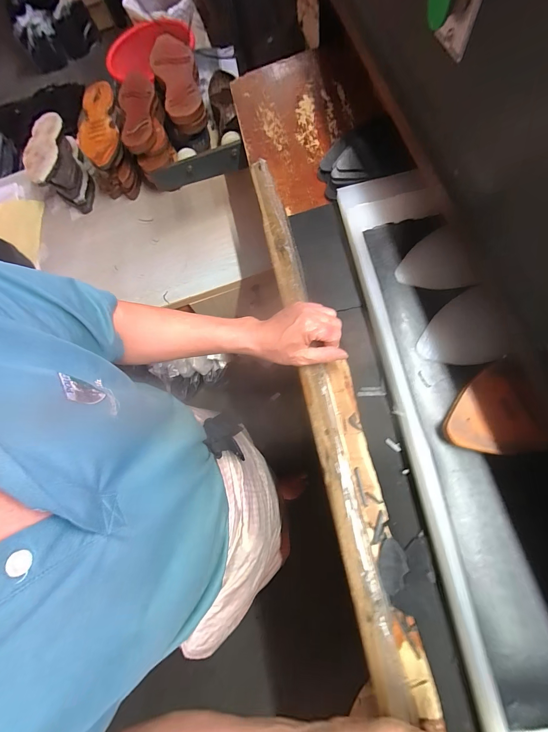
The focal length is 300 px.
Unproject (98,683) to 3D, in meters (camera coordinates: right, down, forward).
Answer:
(-0.114, 0.205, 0.194)

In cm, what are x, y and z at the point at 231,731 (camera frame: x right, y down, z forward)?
(-4.1, 35.4, 29.1)

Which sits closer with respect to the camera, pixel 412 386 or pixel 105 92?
pixel 412 386

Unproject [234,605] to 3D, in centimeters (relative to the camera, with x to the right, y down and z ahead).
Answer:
(-5.7, 34.4, 43.1)

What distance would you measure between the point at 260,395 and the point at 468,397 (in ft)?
3.475

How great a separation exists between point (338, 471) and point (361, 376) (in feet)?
0.445

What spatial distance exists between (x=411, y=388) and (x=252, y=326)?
222 millimetres

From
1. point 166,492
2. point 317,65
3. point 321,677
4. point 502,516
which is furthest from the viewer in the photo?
point 317,65

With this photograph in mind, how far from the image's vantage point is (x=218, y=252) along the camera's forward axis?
30.20 inches

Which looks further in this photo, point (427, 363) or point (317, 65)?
point (317, 65)

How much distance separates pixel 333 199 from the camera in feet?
1.697

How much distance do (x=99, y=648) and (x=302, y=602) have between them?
0.578m

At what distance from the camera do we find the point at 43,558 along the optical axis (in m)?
0.168

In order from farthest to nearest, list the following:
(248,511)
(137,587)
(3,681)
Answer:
(248,511) → (137,587) → (3,681)

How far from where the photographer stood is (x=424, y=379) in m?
0.371

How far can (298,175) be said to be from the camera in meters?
0.549

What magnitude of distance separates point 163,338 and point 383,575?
407mm

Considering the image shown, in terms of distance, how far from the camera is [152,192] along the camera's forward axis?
0.869 metres

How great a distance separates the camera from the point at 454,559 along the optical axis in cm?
32.2

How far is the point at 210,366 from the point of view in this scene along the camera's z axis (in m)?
1.240

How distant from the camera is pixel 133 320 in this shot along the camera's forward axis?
0.403 m

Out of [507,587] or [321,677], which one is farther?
[321,677]

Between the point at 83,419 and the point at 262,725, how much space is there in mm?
345
